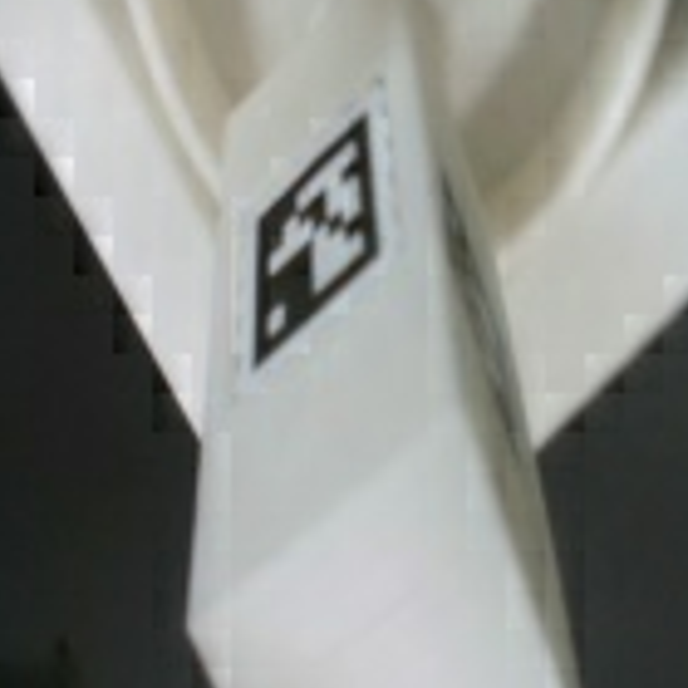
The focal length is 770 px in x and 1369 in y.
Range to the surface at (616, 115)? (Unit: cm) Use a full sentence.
The camera is separated from the surface at (616, 115) by 14 centimeters.
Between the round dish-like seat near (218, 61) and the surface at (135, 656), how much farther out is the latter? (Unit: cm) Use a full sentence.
Relative to the camera, the surface at (135, 656) is deeper than the round dish-like seat near (218, 61) by 6 centimeters.
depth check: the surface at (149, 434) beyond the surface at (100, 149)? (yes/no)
Yes
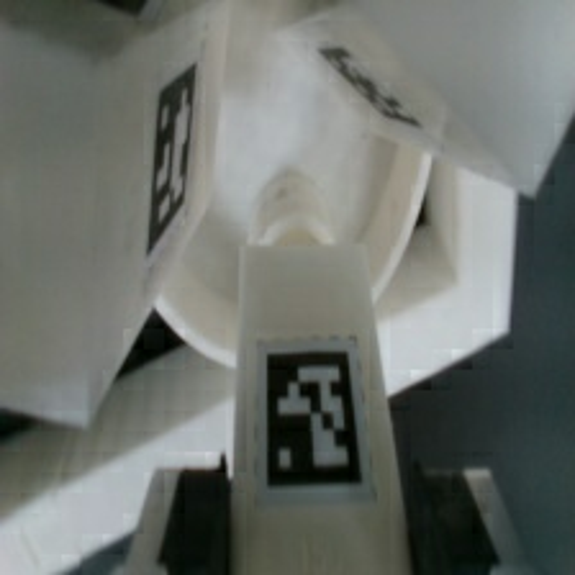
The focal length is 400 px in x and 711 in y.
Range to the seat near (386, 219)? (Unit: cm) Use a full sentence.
The camera is separated from the seat near (386, 219) by 15 centimeters.
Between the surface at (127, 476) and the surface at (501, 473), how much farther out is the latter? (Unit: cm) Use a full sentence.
Relative to the camera, the surface at (501, 473) is deeper than the surface at (127, 476) by 7 centimeters.
